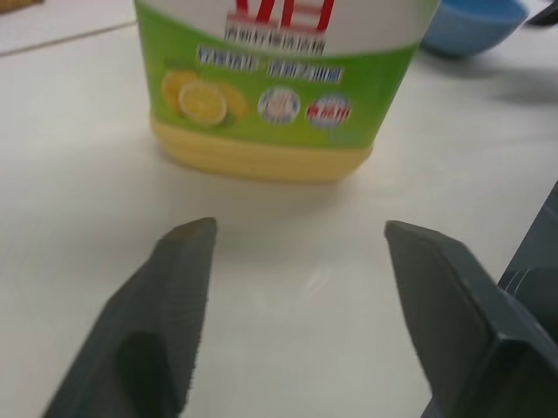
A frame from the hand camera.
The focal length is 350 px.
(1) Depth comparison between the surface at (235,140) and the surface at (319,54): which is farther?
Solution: The surface at (235,140)
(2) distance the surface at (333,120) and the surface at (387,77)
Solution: 33 mm
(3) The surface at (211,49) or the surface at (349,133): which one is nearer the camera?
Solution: The surface at (211,49)
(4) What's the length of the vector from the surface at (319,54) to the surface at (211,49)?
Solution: 48 mm
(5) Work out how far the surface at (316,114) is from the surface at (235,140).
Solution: 45 mm
